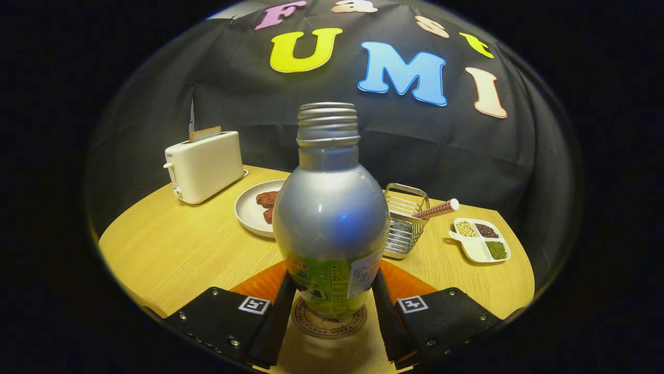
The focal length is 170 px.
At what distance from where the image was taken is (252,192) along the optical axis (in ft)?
1.19

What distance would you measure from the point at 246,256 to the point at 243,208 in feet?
0.43

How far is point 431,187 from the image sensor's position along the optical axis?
1.813ft

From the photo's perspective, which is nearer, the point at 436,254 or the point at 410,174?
the point at 436,254

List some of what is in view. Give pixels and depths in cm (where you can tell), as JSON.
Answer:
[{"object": "green label", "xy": [331, 282], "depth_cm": 8.2}, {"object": "round cork coaster", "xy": [328, 321]}]

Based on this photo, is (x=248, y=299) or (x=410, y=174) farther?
(x=410, y=174)

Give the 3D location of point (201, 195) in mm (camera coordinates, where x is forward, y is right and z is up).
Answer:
(333, -347, -5)

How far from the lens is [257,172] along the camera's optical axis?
0.54 metres

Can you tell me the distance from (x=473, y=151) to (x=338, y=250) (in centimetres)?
64.3

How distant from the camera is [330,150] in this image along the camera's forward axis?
0.07m

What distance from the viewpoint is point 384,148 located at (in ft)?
1.79

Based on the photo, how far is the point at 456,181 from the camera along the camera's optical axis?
509 millimetres

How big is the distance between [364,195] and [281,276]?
9.3 cm

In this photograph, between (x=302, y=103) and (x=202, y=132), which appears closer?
(x=202, y=132)

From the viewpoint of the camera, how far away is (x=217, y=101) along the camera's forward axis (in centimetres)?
59.5

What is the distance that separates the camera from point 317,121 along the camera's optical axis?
0.07m

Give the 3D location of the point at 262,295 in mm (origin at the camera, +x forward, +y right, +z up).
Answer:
(79, -46, -72)

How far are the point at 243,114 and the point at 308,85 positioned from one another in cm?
34.2
